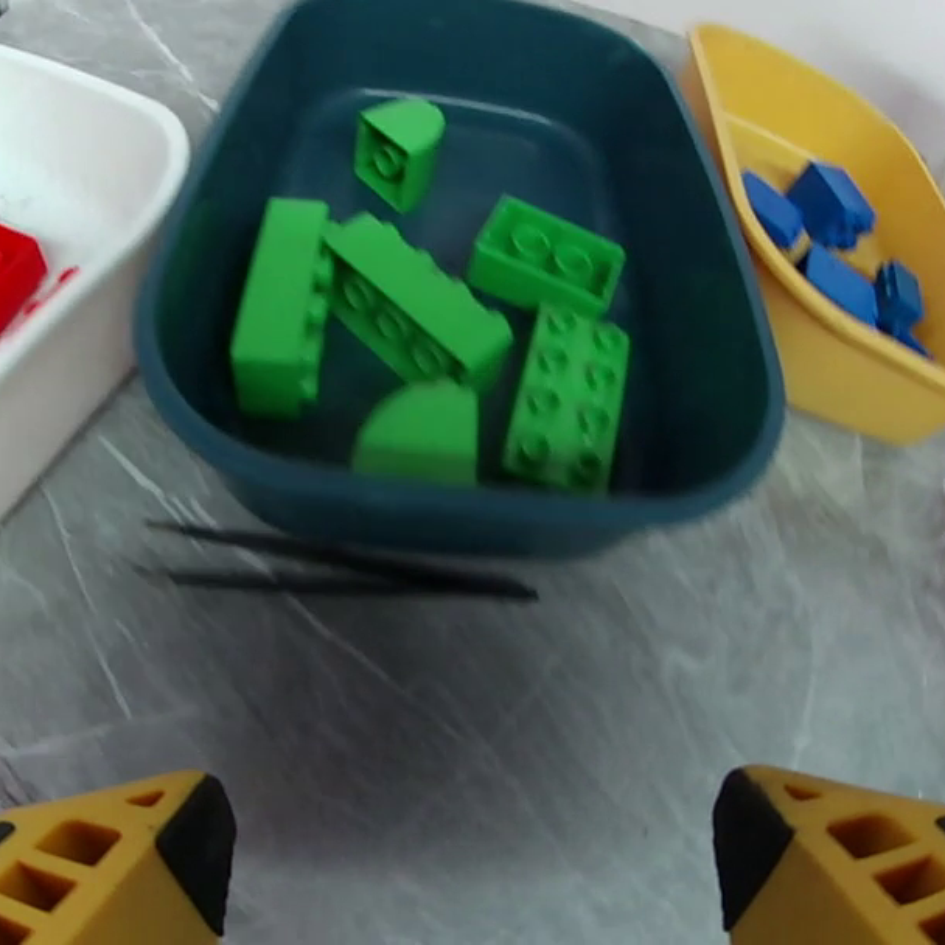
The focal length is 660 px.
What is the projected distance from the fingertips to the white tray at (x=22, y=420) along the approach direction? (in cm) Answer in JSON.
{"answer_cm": 7}
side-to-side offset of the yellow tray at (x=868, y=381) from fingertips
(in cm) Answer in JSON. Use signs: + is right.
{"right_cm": 14}
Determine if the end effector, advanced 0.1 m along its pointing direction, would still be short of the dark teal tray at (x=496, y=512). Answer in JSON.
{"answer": false}
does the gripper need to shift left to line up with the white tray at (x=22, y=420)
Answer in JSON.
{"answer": true}
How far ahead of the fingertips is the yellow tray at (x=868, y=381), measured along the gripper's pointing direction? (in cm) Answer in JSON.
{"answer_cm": 14}
